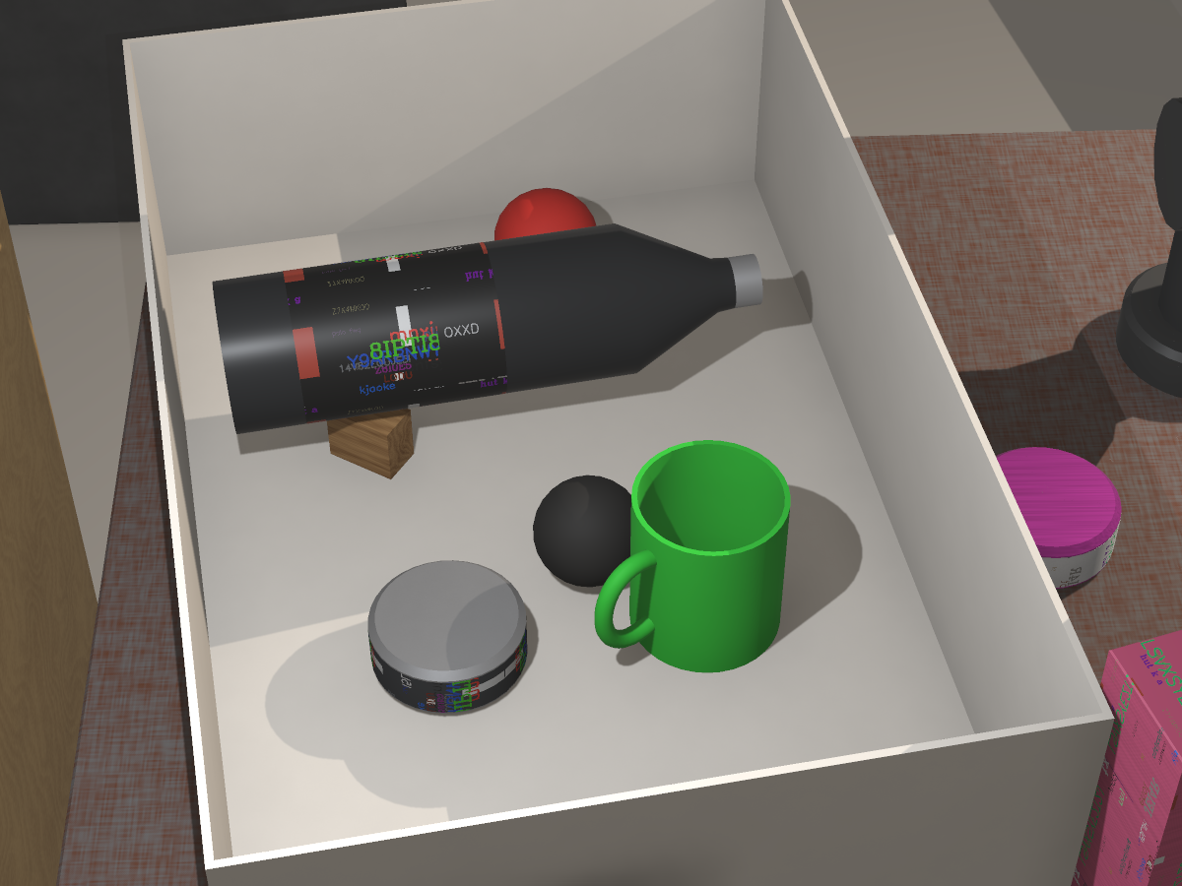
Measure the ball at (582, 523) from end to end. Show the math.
Real size ≈ 6.0 cm
Edge pixels: (582, 475), (582, 586)
Apparent size = 586 - 475 = 111 px
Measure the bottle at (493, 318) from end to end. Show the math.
Real size ≈ 31.1 cm
Edge pixels: (223, 358), (761, 279)
Apparent size = √((761 - 223)² + (358 - 279)²) = 544 px
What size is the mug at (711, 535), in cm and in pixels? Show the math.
Real size ≈ 12.5 cm
Edge pixels: (671, 665), (740, 445)
Apparent size = √((740 - 671)² + (665 - 445)²) = 231 px
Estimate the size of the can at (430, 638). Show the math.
Real size ≈ 8.3 cm
Edge pixels: (370, 644), (526, 630)
Apparent size = √((526 - 370)² + (644 - 630)²) = 157 px
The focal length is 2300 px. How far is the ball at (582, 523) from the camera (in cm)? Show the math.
Depth = focal length × real size / apparent size = 2300 × 6.0 / 111 = 124.3 cm
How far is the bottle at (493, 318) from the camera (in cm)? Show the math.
Depth = focal length × real size / apparent size = 2300 × 31.1 / 544 = 131.5 cm
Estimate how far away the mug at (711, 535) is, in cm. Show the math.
Depth = focal length × real size / apparent size = 2300 × 12.5 / 231 = 124.5 cm
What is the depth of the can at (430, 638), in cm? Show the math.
Depth = focal length × real size / apparent size = 2300 × 8.3 / 157 = 121.6 cm
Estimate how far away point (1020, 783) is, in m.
1.038
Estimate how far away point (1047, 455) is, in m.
1.319
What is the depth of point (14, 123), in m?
2.652
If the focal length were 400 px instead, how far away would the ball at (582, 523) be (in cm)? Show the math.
Depth = focal length × real size / apparent size = 400 × 6.0 / 111 = 21.6 cm
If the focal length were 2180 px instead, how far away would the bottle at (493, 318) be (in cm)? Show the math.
Depth = focal length × real size / apparent size = 2180 × 31.1 / 544 = 124.6 cm
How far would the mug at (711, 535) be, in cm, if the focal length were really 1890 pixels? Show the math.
Depth = focal length × real size / apparent size = 1890 × 12.5 / 231 = 102.3 cm
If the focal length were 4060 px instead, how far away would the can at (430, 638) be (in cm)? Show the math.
Depth = focal length × real size / apparent size = 4060 × 8.3 / 157 = 214.6 cm
